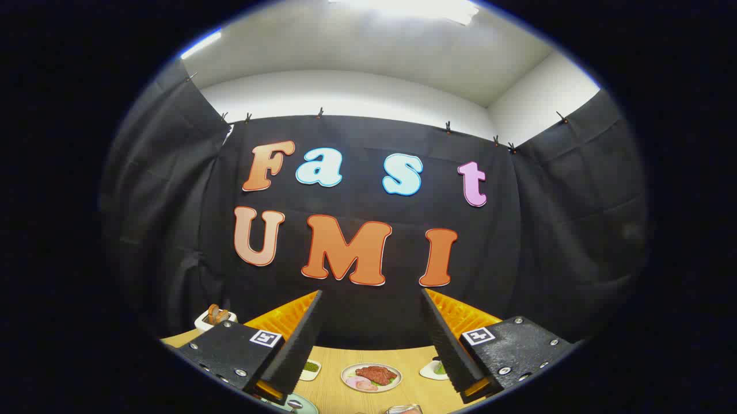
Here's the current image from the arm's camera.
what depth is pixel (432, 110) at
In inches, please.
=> around 70.1 in
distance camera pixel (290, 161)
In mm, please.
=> around 839 mm
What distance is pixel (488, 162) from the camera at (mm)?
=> around 925 mm
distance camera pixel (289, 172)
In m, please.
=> around 0.821 m
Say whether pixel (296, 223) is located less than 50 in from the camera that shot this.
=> yes
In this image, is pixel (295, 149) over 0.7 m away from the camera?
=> yes
